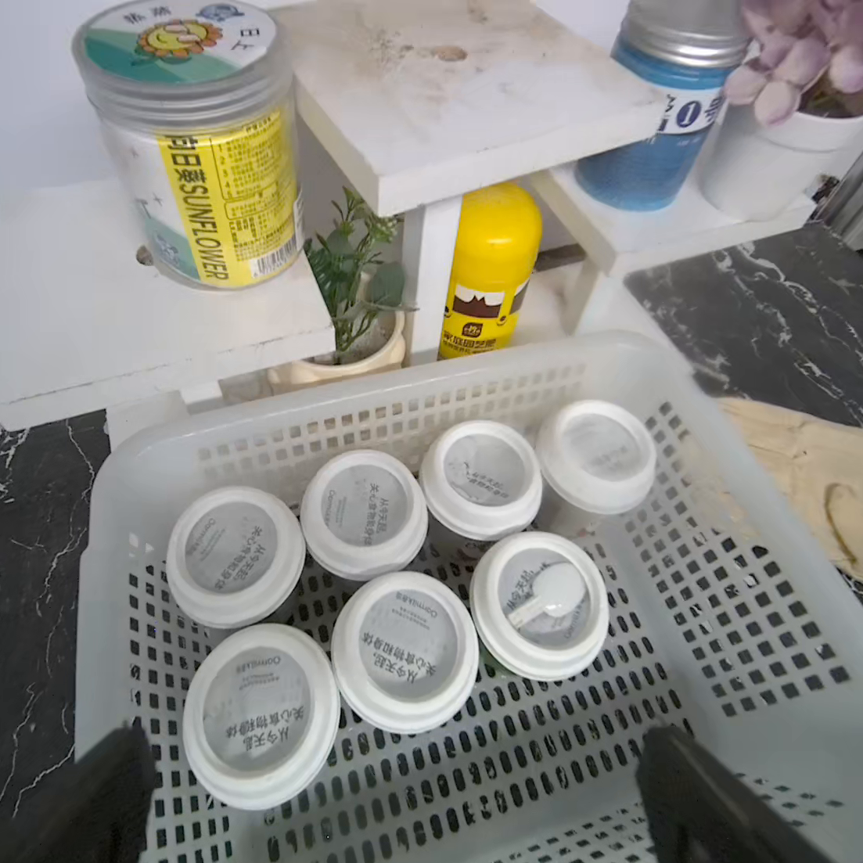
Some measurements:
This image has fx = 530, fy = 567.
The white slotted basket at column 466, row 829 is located 23 centimeters from the end effector's fingertips.
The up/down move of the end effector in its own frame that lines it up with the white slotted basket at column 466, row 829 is 20 centimeters down.
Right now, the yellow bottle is 31 centimeters from the gripper tips.
